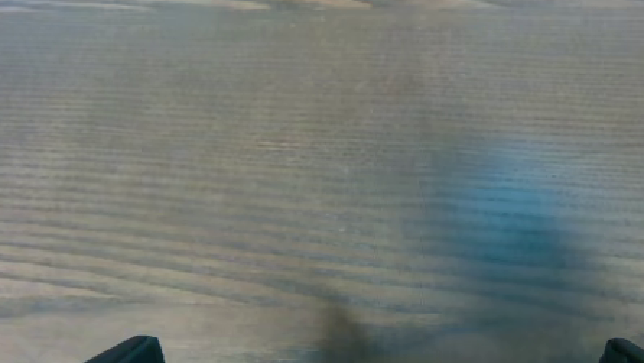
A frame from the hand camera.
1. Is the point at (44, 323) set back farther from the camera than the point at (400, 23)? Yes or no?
no
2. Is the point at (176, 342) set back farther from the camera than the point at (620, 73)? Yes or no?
no
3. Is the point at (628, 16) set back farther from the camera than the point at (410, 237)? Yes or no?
yes
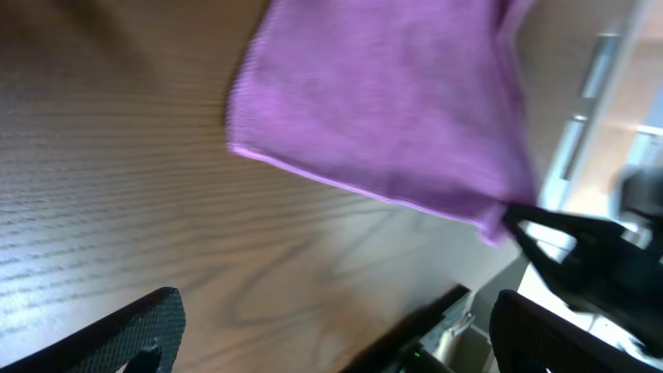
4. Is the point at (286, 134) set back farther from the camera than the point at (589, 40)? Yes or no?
no
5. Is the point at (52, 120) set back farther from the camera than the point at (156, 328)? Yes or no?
yes
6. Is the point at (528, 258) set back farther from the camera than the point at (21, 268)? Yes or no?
yes
